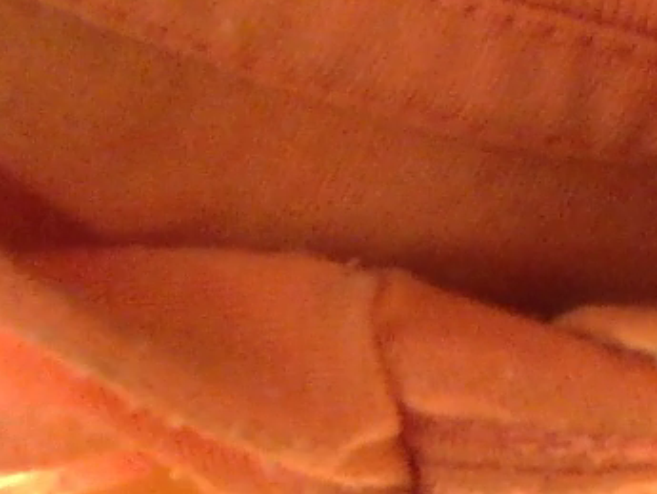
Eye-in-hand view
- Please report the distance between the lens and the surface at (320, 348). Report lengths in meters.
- 0.050 m.
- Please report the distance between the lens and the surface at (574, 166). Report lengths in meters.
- 0.054 m.
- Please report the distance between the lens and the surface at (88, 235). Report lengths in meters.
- 0.061 m.
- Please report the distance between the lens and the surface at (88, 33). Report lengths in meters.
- 0.049 m.
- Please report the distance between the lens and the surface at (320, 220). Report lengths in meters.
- 0.059 m.
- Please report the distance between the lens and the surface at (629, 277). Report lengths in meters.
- 0.060 m.
